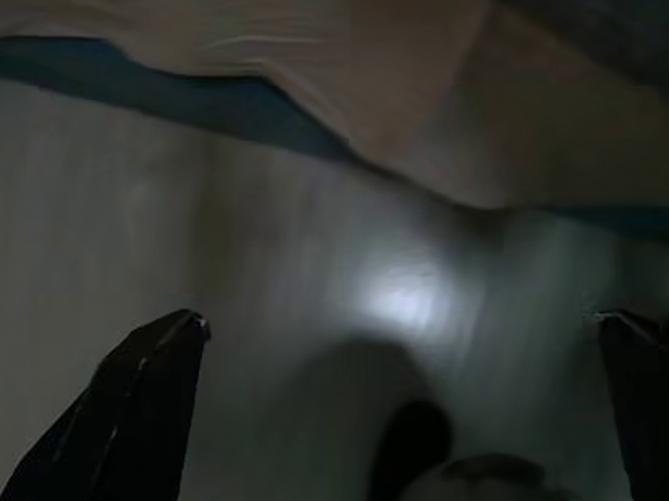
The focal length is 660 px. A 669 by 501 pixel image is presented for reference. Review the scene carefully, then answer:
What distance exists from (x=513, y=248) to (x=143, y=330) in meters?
0.57

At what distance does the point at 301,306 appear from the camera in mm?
643

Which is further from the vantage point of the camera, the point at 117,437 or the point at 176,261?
the point at 176,261

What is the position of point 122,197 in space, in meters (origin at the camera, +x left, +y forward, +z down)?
(0.205, 0.643, -0.050)

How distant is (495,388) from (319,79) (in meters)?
0.37

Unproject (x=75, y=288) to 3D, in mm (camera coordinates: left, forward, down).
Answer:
(252, 646, 37)

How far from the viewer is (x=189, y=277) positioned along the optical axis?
641mm

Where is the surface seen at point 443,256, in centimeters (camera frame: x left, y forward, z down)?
(-10.6, 63.6, 0.6)

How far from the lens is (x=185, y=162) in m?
0.64

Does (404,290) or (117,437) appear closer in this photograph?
(117,437)

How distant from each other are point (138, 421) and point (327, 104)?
1.229 ft

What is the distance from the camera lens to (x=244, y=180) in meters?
0.64

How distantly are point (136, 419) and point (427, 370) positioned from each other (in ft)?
1.90

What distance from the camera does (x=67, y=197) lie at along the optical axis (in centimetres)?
64.8

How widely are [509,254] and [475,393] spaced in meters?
0.14

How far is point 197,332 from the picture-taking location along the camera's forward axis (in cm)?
10.9

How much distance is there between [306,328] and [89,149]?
27.4 cm

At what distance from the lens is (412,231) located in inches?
25.00

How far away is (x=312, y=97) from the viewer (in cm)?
43.9

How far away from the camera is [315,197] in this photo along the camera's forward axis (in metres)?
0.63
